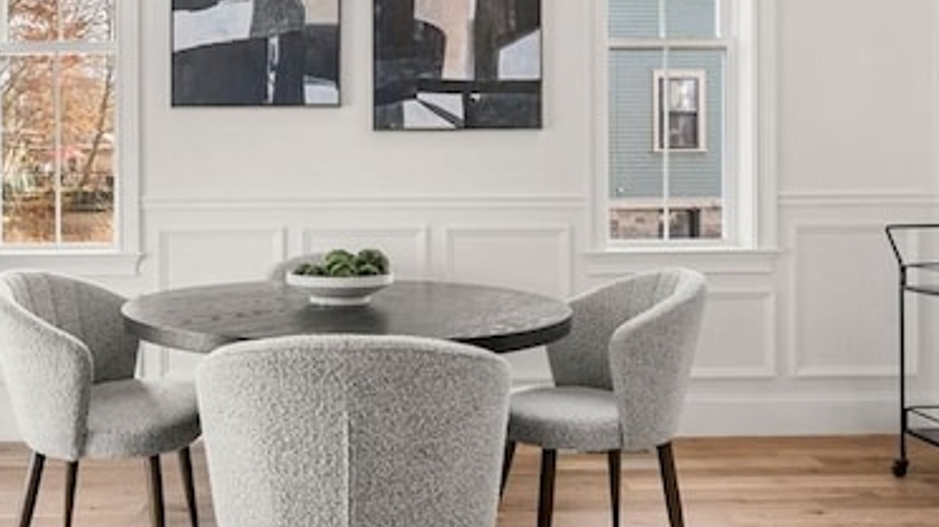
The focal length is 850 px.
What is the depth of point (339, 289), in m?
2.197
